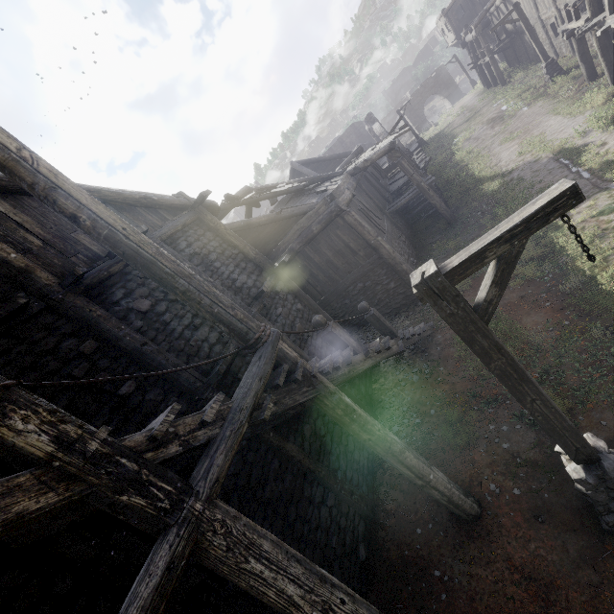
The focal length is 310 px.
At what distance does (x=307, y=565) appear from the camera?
294 centimetres

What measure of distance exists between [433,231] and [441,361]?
9.26 m

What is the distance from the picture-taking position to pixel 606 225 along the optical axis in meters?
8.05

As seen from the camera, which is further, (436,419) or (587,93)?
(587,93)

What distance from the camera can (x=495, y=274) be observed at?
3.00m

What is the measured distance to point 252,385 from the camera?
3742 mm

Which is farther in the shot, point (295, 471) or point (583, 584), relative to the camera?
point (295, 471)

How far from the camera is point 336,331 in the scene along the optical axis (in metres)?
5.97

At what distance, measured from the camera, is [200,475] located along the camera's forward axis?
279cm

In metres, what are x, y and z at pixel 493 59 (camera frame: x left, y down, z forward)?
(-15.11, -20.08, 24.86)

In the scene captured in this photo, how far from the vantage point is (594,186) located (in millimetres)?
9469

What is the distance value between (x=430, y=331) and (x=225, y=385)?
6870 millimetres

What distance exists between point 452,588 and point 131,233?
735cm

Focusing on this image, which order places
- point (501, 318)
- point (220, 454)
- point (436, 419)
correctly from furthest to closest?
point (501, 318), point (436, 419), point (220, 454)

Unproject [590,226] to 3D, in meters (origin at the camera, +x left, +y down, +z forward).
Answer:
(-7.78, -2.20, 8.43)

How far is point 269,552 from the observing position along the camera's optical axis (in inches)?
108

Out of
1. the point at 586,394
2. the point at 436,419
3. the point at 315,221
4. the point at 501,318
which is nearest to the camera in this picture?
the point at 586,394

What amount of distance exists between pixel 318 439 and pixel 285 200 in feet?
31.6

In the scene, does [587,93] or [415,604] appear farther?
[587,93]

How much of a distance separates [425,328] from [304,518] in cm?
629

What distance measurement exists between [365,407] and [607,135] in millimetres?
12561

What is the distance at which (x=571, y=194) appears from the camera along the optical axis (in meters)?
2.57

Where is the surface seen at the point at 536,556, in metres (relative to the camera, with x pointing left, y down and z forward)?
(-3.52, 3.83, 4.71)
